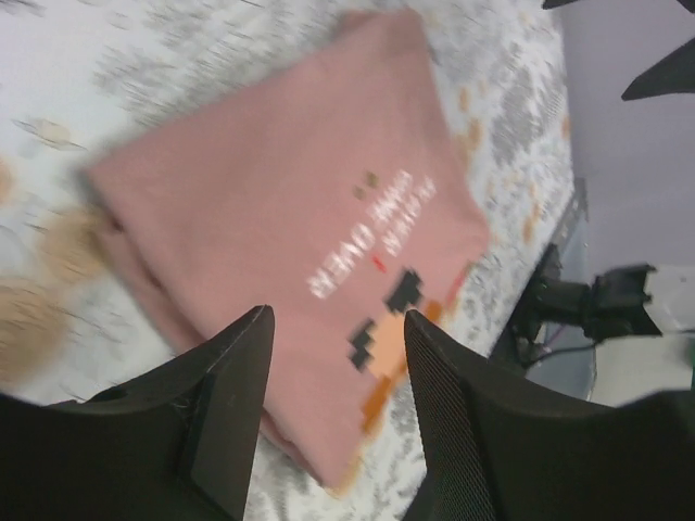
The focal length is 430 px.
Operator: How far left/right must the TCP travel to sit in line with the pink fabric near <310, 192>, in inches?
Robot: 0.6 in to the left
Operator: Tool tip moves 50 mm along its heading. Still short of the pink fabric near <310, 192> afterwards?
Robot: Yes
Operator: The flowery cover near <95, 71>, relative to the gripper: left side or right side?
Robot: Left
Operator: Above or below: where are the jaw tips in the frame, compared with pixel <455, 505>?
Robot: Above
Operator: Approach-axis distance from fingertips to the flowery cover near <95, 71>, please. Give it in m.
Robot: 0.083 m
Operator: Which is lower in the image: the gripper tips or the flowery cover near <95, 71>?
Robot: The gripper tips
